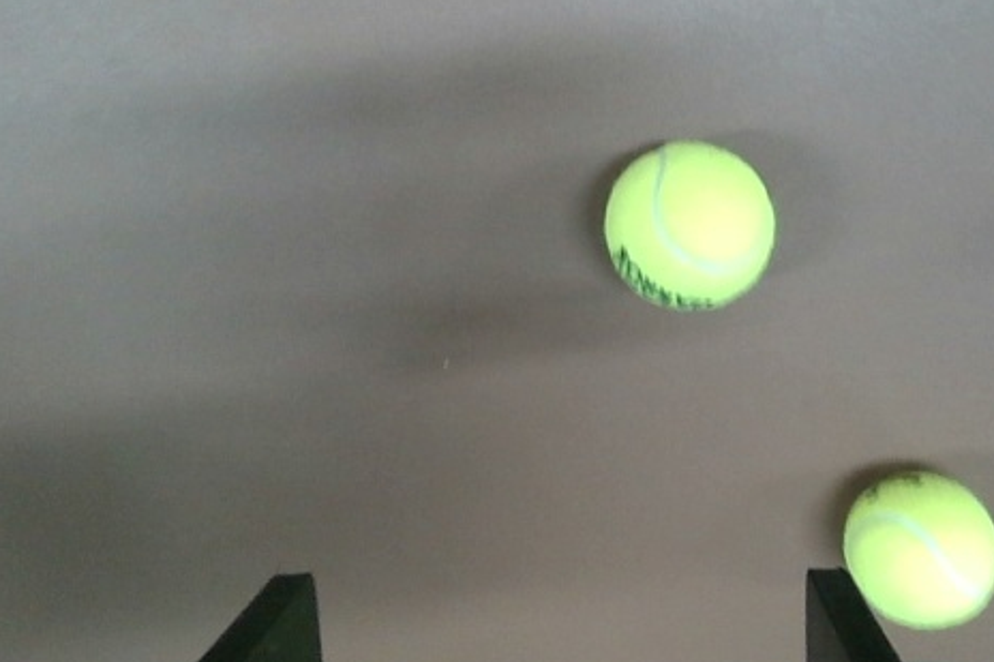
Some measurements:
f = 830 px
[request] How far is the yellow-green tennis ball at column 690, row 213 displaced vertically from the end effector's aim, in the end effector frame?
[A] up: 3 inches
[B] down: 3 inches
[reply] A
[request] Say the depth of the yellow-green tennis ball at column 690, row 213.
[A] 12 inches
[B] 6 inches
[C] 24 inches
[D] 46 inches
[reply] A
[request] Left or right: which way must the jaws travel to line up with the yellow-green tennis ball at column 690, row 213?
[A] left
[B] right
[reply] B
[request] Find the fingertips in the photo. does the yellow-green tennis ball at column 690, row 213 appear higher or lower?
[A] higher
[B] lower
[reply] A
